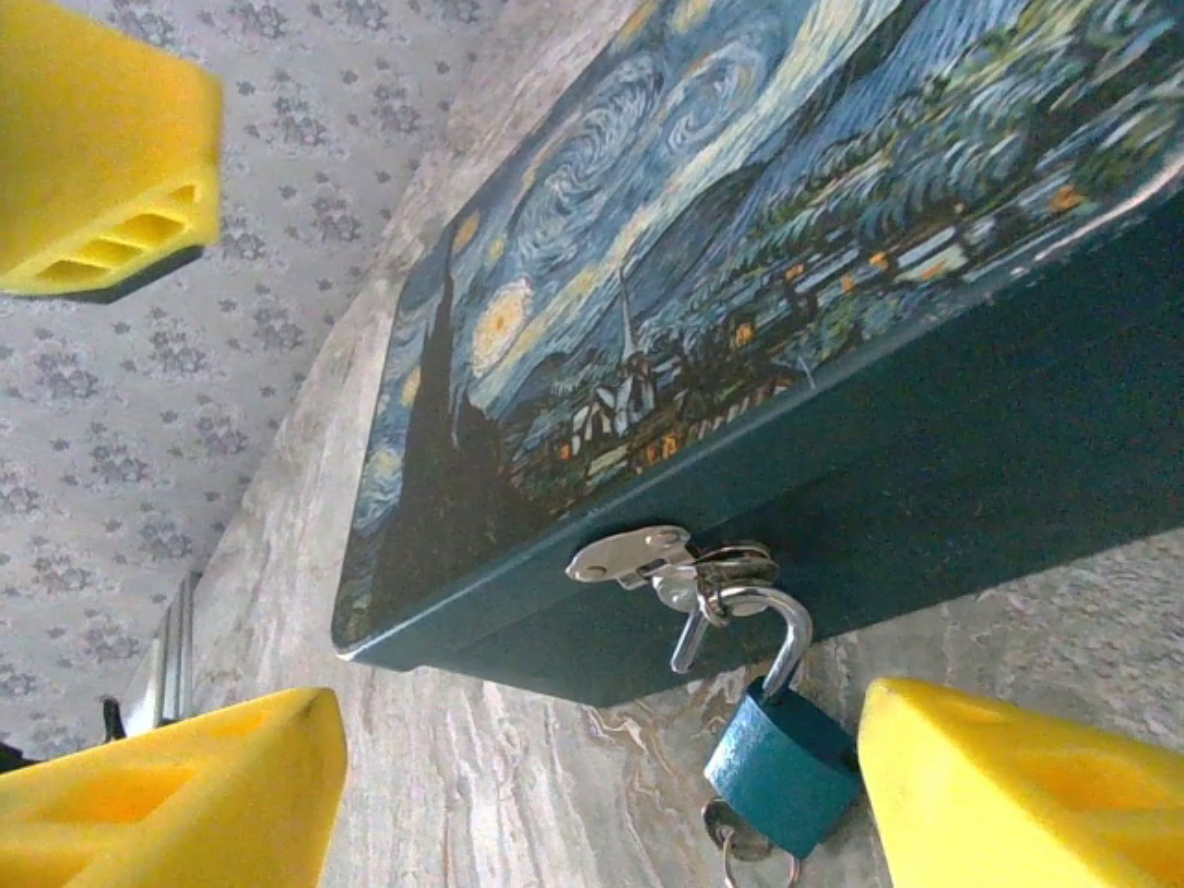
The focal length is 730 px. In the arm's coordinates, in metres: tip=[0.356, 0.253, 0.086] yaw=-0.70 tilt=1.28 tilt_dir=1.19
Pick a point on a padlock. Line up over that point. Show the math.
Padlock: at (787, 755)
Going straight down, the gripper lands at: (826, 785)
Offset right in the image ≈ -0.004 m
Offset up in the image ≈ 0.005 m
Image right, in the arm's axes = (cos(yaw), sin(yaw)) = (cos(-0.70), sin(-0.70)) = (0.765, -0.644)
Image up, in the arm's axes = (-sin(yaw), cos(yaw)) = (0.644, 0.765)
Move = offset right × image right + offset up × image up = -0.004 × (0.765, -0.644) + 0.005 × (0.644, 0.765) = (0.000, 0.006) m
Goal = tip + move = (0.356, 0.253) + (0.000, 0.006) = (0.356, 0.259) m
Distance to move = √(0.000² + 0.006²) = 0.006 m
Already lined up (within 0.02 m)? 0.006 < 0.02, so yes
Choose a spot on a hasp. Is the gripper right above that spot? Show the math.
Hasp: at (639, 554)
Going straight down, the gripper lands at: (826, 785)
Offset right in the image ≈ 0.006 m (measured parallel to the ground, though from here the point appears left of the landing spot)
Offset up in the image ≈ 0.023 m
Image right, in the arm's axes = (cos(yaw), sin(yaw)) = (cos(-0.70), sin(-0.70)) = (0.765, -0.644)
Image up, in the arm's axes = (-sin(yaw), cos(yaw)) = (0.644, 0.765)
Move = offset right × image right + offset up × image up = 0.006 × (0.765, -0.644) + 0.023 × (0.644, 0.765) = (0.019, 0.014) m
Goal = tip + move = (0.356, 0.253) + (0.019, 0.014) = (0.375, 0.267) m
Distance to move = √(0.019² + 0.014²) = 0.024 m
Lined up (within 0.02 m)? 0.024 ≥ 0.02, so no
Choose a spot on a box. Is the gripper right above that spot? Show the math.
Box: at (777, 167)
Going straight down, the gripper lands at: (826, 785)
Offset right in the image ≈ 0.047 m (measured parallel to the ground, though from here the point appears left of the landing spot)
Offset up in the image ≈ 0.062 m
Image right, in the arm's axes = (cos(yaw), sin(yaw)) = (cos(-0.70), sin(-0.70)) = (0.765, -0.644)
Image up, in the arm's axes = (-sin(yaw), cos(yaw)) = (0.644, 0.765)
Move = offset right × image right + offset up × image up = 0.047 × (0.765, -0.644) + 0.062 × (0.644, 0.765) = (0.076, 0.017) m
Goal = tip + move = (0.356, 0.253) + (0.076, 0.017) = (0.432, 0.270) m
Distance to move = √(0.076² + 0.017²) = 0.078 m
Lined up (within 0.02 m)? 0.078 ≥ 0.02, so no
